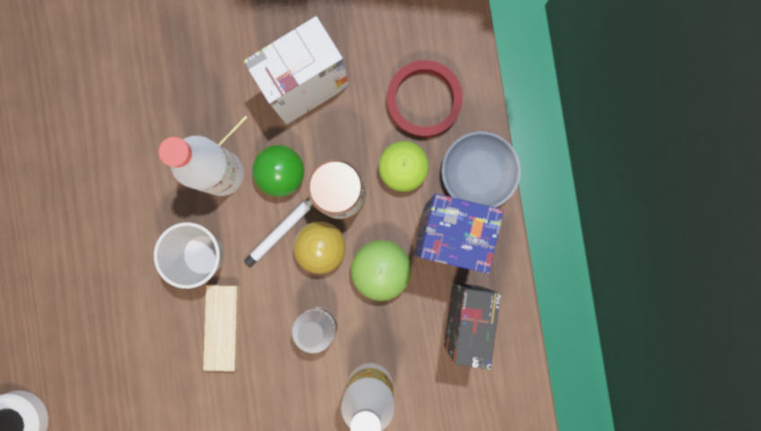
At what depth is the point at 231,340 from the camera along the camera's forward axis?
3.260 ft

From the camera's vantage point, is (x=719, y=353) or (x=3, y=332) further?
(x=719, y=353)

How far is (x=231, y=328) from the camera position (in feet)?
3.26

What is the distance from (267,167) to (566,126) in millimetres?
1010

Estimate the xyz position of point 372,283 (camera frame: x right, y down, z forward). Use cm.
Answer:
(-0.9, 8.4, 95.3)

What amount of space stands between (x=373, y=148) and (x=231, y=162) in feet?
0.64

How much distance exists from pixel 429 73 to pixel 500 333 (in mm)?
357

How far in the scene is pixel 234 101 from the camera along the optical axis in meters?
1.03

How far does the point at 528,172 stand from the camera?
70.89 inches

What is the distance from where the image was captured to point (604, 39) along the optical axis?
4.659 ft

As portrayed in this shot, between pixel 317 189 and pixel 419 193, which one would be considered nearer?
pixel 317 189

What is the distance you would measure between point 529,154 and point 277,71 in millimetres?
1034

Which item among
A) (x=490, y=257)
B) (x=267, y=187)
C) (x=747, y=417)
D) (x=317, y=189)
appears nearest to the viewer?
(x=490, y=257)

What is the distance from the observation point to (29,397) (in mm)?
999

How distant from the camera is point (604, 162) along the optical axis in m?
1.54

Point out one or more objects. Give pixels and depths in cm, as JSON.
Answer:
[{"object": "ball", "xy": [278, 171], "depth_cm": 96.2}]

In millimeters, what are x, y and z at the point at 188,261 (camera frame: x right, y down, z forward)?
(-253, 61, 1020)

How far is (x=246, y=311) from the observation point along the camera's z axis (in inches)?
40.18
